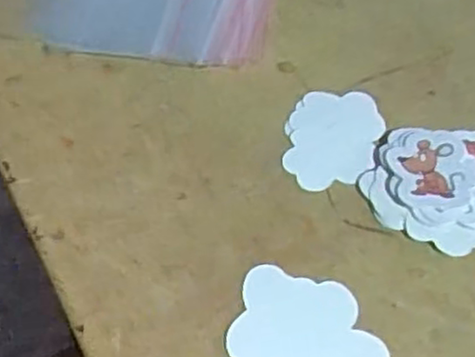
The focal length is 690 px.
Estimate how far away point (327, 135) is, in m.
0.313
